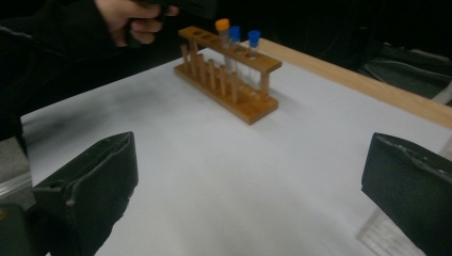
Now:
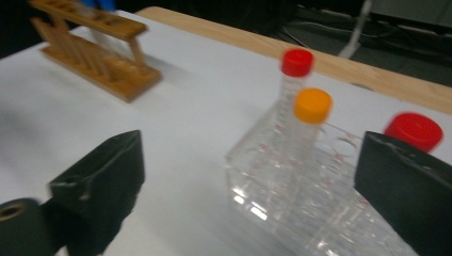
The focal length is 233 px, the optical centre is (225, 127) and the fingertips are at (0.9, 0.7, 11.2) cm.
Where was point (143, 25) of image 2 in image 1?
[280, 62]
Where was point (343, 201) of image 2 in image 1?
out of view
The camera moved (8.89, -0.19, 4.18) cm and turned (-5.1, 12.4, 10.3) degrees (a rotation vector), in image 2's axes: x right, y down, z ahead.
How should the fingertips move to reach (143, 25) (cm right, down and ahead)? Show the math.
Same point in image 1: (280, 62)
Lens distortion: small
Corrected for the turn = (280, 62) rotated by (5.1, -12.4, -10.3) degrees = (215, 36)
Disparity in x = 215 − 143 = 72 px
Pixels from centre = 215 − 225 = -10 px
Depth = (focal length × move right − pixels from centre × move ahead) / disparity = (233 × 8.89 − (-10) × 4.18) / 72 = (2071.37 − (-41.8)) / 72 = 2113.17 / 72 = 29.3 cm
Right of the camera ≈ -10.5 cm
Down from the camera ≈ -13.0 cm
Offset = (right, down, depth) − fingertips = (-10.5, -13.0, 29.3) − (0.9, 0.7, 11.2) = (-11.4, -13.7, 18.1) cm
Between the fingers? no
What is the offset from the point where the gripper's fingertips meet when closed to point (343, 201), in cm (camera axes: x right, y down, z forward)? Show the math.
Same point in image 1: out of view, so can't triangulate
Estimated depth ≈ 14.3 cm
Right of the camera = (x − centre x) × depth / focal length = (343 − 225) × 14.3 / 233 = 7.2 cm
Down from the camera = (y − centre y) × depth / focal length = (201 − 127) × 14.3 / 233 = 4.5 cm
Offset = (right, down, depth) − fingertips = (7.2, 4.5, 14.3) − (0.9, 0.7, 11.2) = (6.3, 3.8, 3.1) cm
Between the fingers? no
